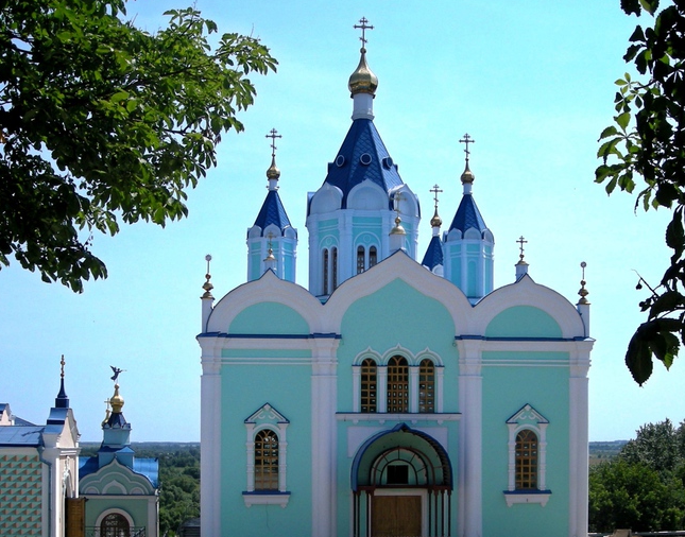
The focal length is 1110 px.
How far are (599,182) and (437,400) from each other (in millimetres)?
21012

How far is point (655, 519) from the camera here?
3713cm

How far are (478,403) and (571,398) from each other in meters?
2.40

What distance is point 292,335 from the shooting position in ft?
88.3

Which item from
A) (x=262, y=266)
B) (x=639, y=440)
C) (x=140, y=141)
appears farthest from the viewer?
(x=639, y=440)

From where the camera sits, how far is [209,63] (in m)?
9.44

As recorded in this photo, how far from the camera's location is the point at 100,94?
8773mm

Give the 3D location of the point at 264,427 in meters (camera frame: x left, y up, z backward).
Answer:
(1.85, -3.79, -26.53)

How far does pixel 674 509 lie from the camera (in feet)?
121

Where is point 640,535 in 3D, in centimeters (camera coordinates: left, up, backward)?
(-898, -803, -3349)

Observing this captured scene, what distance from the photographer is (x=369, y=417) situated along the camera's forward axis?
1049 inches

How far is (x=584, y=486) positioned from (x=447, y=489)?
3543mm

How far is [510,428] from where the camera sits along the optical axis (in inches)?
1069

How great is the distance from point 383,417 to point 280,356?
289cm

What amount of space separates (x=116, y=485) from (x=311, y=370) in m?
7.59

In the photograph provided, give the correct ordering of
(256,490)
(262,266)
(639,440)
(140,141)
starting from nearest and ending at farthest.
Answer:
(140,141)
(256,490)
(262,266)
(639,440)

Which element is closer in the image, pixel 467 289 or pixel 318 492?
pixel 318 492

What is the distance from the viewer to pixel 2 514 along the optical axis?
23.2 meters

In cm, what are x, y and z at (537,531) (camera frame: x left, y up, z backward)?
(-473, -636, -2691)

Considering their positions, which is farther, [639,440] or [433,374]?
[639,440]

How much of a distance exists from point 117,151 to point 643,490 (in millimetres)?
33101

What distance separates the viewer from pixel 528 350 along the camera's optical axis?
1083 inches

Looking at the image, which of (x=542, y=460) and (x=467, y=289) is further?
(x=467, y=289)
